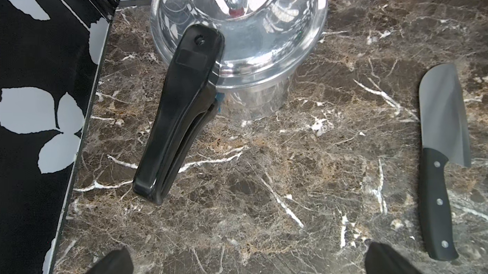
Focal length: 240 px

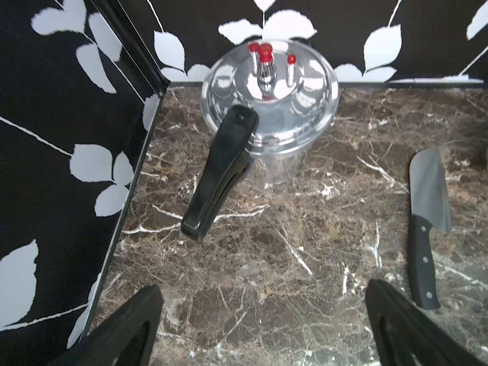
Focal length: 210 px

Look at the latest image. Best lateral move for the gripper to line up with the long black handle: right.
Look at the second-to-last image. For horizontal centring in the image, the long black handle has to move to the left.
